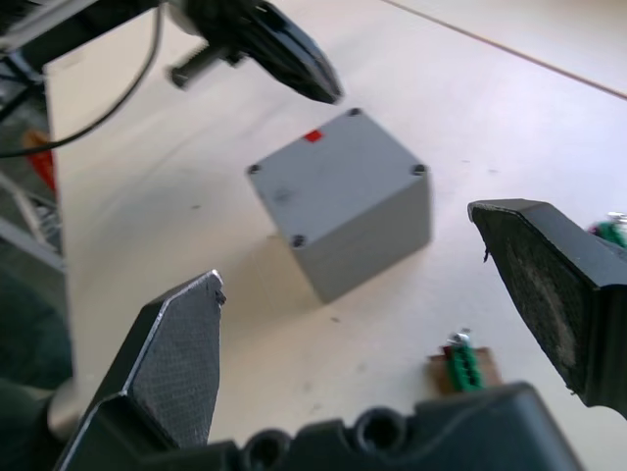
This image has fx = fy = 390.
[INFO] pixel (84, 261)/pixel (130, 356) closer to camera: pixel (130, 356)
[INFO] front-most of pixel (291, 352), pixel (169, 408): pixel (169, 408)
[INFO] lens-to-pixel (165, 419) distance: 7.0 cm
[INFO] pixel (580, 444) or pixel (238, 53) in front: pixel (580, 444)
[INFO] 3D dist pixel (165, 419) to pixel (291, 352): 14.9 cm
